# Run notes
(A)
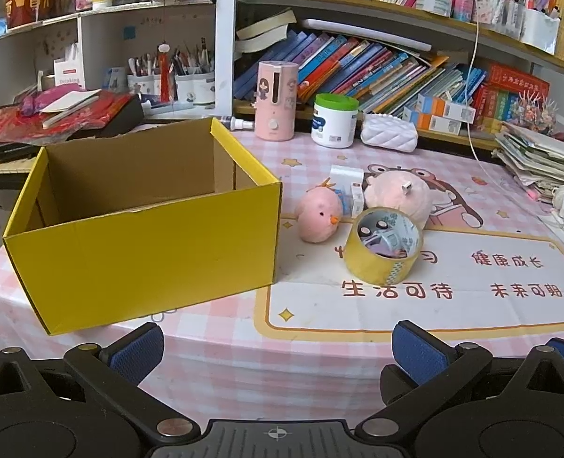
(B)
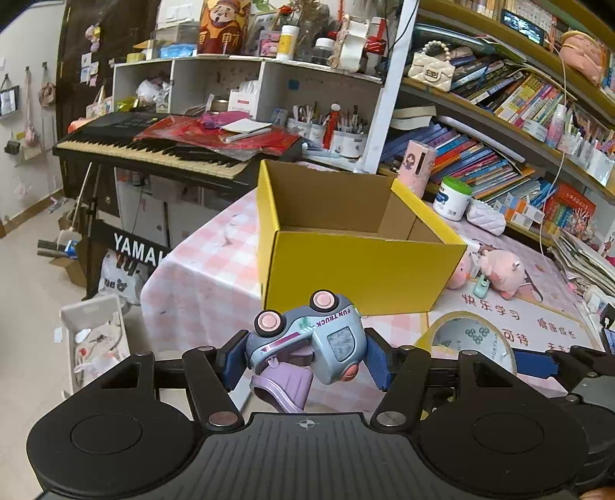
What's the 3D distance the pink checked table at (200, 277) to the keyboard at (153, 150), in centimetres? Straight-line distance, the pink checked table at (200, 277) to the keyboard at (153, 150): 54.9 centimetres.
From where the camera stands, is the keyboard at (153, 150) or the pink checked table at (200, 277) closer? Measured from the camera, the closer of the keyboard at (153, 150) and the pink checked table at (200, 277) is the pink checked table.
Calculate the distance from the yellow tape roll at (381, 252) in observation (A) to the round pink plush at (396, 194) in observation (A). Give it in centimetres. The yellow tape roll at (381, 252) in observation (A) and the round pink plush at (396, 194) in observation (A) are 8.8 centimetres apart.
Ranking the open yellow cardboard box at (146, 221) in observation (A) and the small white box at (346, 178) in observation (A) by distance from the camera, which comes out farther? Ranking the open yellow cardboard box at (146, 221) in observation (A) and the small white box at (346, 178) in observation (A) by depth, the farther comes out as the small white box.
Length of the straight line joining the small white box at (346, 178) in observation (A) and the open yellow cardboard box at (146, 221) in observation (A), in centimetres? The vector from the small white box at (346, 178) in observation (A) to the open yellow cardboard box at (146, 221) in observation (A) has a length of 33.5 centimetres.
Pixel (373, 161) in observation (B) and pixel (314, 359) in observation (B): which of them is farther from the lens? Of the pair pixel (373, 161) in observation (B) and pixel (314, 359) in observation (B), the one farther out is pixel (373, 161) in observation (B).
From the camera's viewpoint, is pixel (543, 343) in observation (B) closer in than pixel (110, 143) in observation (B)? Yes.
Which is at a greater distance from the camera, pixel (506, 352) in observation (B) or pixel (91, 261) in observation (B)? Comparing how far pixel (506, 352) in observation (B) and pixel (91, 261) in observation (B) are from the camera, the farther is pixel (91, 261) in observation (B).
